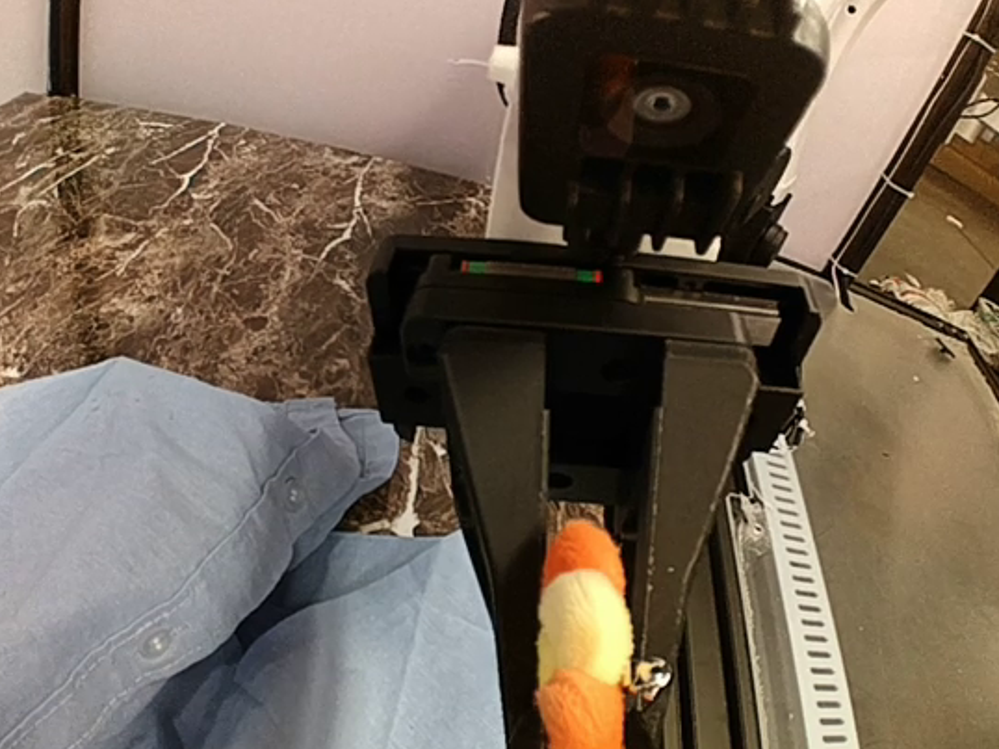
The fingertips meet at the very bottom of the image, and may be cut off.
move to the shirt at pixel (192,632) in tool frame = 11.2 cm left; 4.3 cm down; 5.9 cm forward
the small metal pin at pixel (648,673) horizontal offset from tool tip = 1.2 cm right
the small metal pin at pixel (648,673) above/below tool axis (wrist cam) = 1.5 cm up
